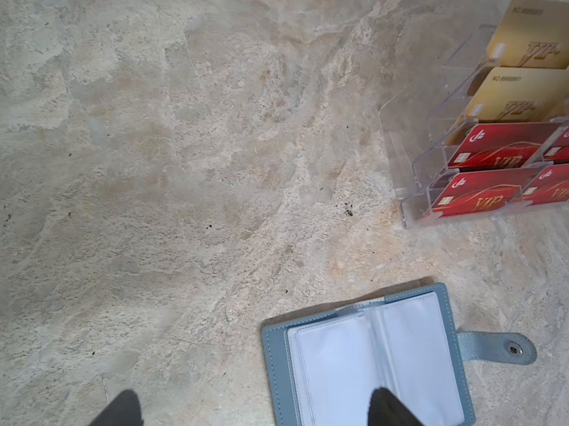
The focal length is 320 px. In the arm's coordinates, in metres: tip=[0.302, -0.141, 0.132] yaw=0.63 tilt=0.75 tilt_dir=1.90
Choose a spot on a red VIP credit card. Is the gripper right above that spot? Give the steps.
Red VIP credit card: pixel (497, 146)
Where the gripper would land: (199, 351)
Offset right in the picture ≈ 0.212 m
Offset up in the picture ≈ 0.134 m
Picture right, in the arm's axes = (cos(yaw), sin(yaw)) = (cos(0.63), sin(0.63)) = (0.808, 0.589)
Picture up, in the arm's axes = (-sin(yaw), cos(yaw)) = (-0.589, 0.808)
Move = offset right · picture right + offset up · picture up = 0.212 · (0.808, 0.589) + 0.134 · (-0.589, 0.808) = (0.092, 0.233) m
Goal = tip + move = (0.302, -0.141) + (0.092, 0.233) = (0.394, 0.092) m
Length of the move = √(0.092² + 0.233²) = 0.251 m
Lined up (within 0.02 m)? 0.251 ≥ 0.02, so no
